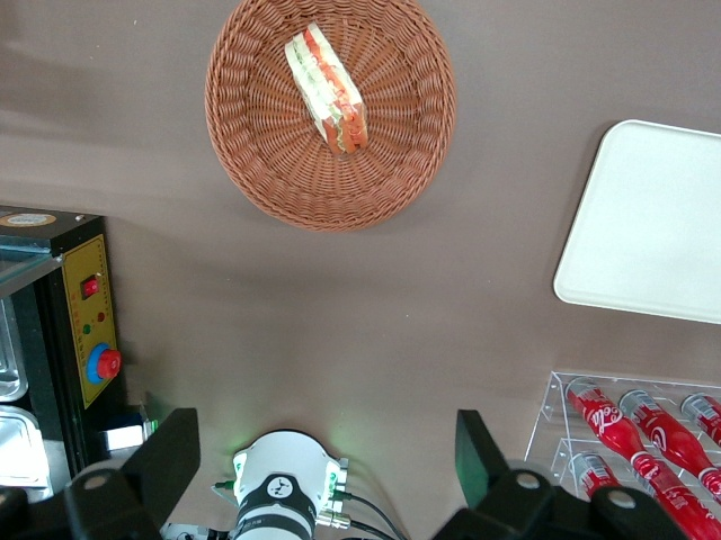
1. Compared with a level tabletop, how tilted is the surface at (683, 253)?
Around 0 deg.
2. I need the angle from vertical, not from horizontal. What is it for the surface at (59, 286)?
Around 8 deg.
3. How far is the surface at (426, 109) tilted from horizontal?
Around 54 deg.
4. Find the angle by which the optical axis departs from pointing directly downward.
Around 21 deg.
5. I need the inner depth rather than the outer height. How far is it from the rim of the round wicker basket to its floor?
Around 4.3 cm.
